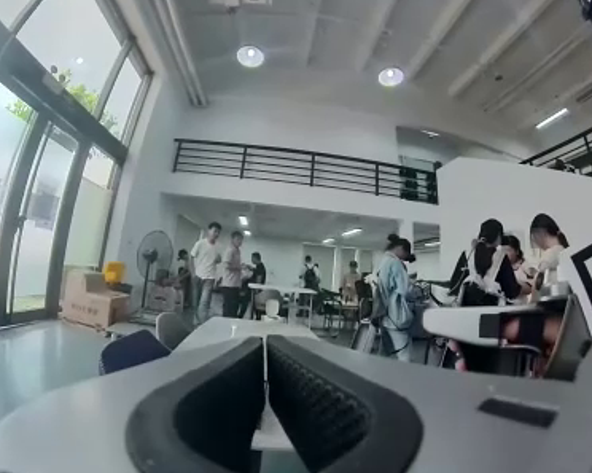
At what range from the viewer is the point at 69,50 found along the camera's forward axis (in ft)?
5.132

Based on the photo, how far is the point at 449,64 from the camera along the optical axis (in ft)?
15.174

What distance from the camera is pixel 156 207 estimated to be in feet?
14.003

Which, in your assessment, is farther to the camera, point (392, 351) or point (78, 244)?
point (78, 244)

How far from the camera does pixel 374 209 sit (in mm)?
4911

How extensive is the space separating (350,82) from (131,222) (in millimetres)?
5850

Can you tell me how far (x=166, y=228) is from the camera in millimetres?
4847

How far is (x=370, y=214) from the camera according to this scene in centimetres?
489.0

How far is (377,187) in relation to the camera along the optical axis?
5.104 m

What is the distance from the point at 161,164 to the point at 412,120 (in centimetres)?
599.0

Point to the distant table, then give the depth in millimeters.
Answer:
(212, 333), 1178 millimeters

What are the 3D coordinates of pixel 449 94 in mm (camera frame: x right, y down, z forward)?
(4376, -3770, 5543)

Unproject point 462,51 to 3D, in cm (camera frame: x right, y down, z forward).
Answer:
(403.6, -411.3, 417.4)

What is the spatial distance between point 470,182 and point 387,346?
4021 mm

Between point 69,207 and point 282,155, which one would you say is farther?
point 282,155

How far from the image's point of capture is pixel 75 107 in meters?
1.900

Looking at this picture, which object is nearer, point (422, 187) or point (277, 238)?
point (422, 187)

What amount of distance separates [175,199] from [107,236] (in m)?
2.308
